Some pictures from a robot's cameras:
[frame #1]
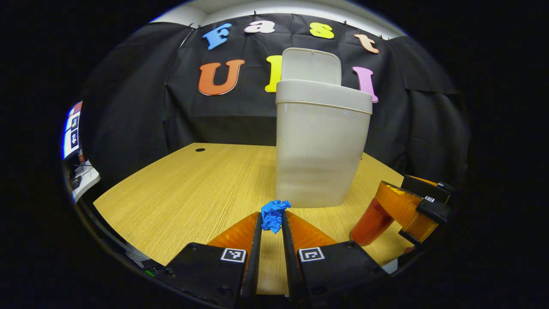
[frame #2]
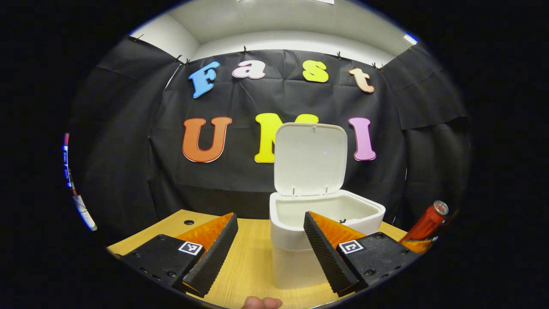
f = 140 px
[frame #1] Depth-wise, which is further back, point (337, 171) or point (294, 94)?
point (337, 171)
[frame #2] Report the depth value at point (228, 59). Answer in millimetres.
687 mm
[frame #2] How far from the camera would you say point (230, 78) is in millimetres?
687 mm
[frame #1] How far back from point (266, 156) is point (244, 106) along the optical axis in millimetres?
109 mm
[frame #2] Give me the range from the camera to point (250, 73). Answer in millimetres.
698 mm
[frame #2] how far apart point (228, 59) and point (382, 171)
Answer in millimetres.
1310 mm
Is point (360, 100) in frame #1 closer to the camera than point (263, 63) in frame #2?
yes
